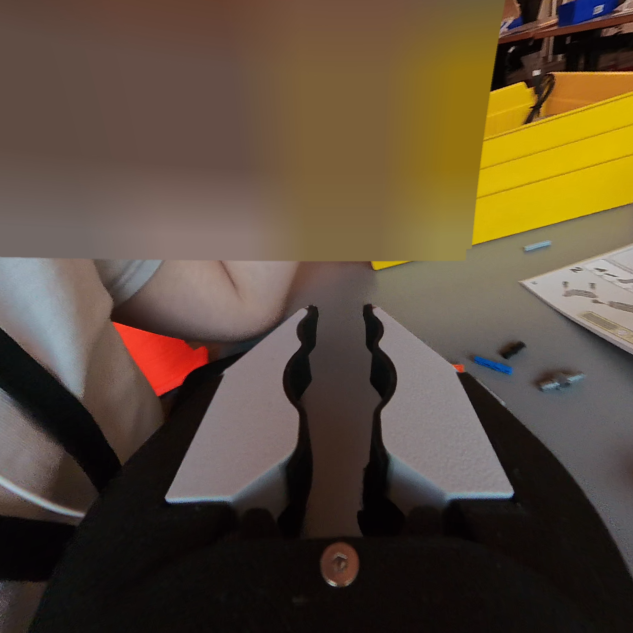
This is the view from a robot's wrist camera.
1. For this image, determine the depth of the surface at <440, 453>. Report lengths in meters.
0.067 m
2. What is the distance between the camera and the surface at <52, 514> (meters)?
0.159 m
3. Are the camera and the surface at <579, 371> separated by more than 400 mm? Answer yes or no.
no
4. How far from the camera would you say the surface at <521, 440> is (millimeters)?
69 mm
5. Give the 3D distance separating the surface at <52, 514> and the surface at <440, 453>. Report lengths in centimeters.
18.6 cm
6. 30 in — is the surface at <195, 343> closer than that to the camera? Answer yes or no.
no
